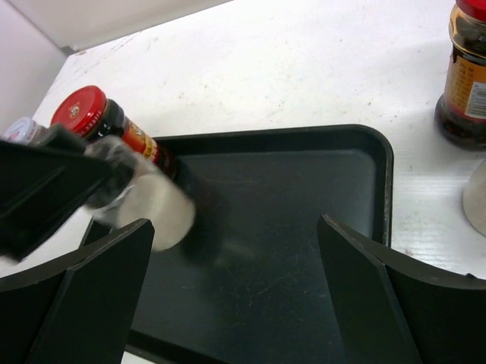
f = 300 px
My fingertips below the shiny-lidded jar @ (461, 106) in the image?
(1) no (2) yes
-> 2
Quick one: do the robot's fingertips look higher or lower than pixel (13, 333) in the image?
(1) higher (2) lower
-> 1
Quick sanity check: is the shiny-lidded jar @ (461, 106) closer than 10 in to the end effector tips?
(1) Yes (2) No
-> 1
